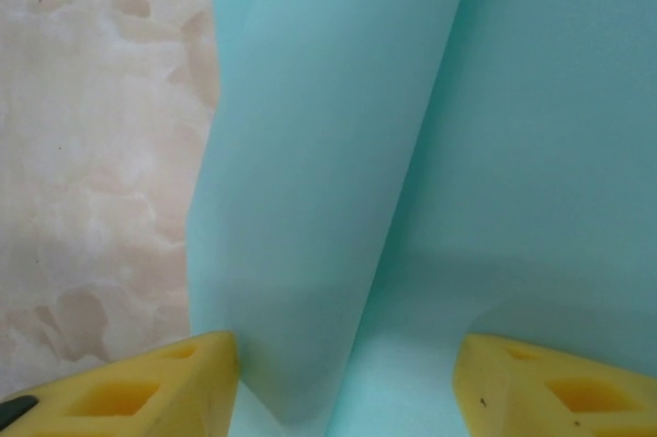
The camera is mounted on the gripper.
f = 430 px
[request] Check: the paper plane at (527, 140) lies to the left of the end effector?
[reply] Nope.
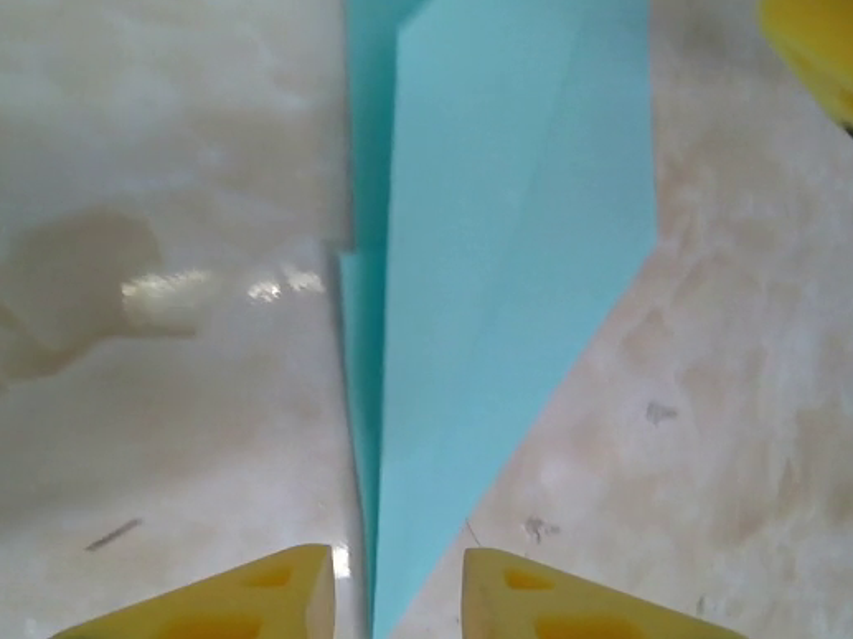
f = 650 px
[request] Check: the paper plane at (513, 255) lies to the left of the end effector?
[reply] Nope.
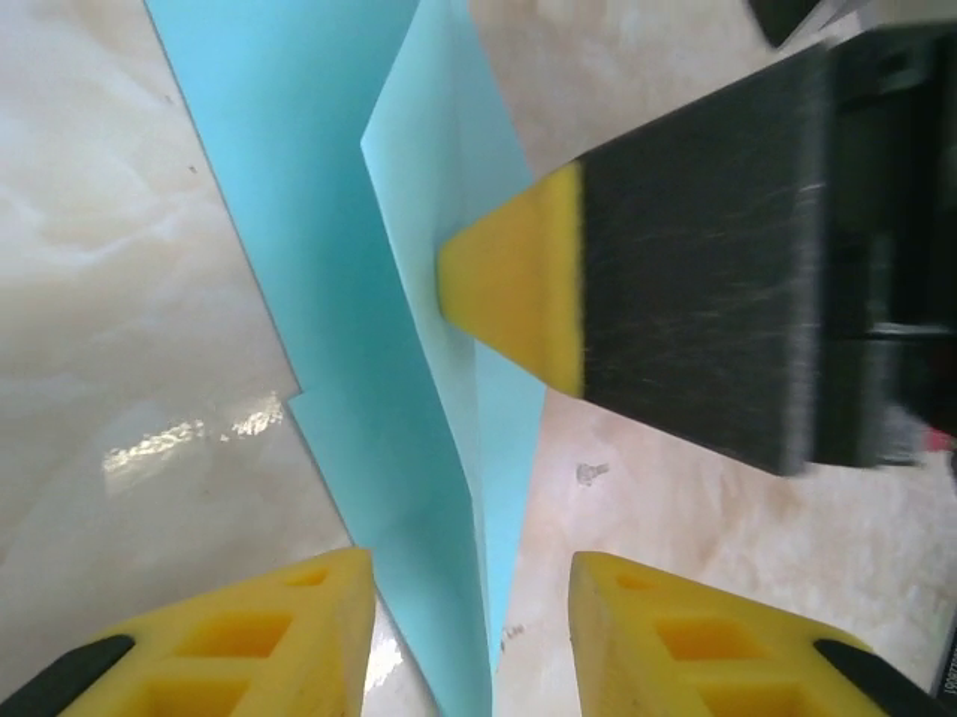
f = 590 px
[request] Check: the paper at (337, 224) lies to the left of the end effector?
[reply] Yep.
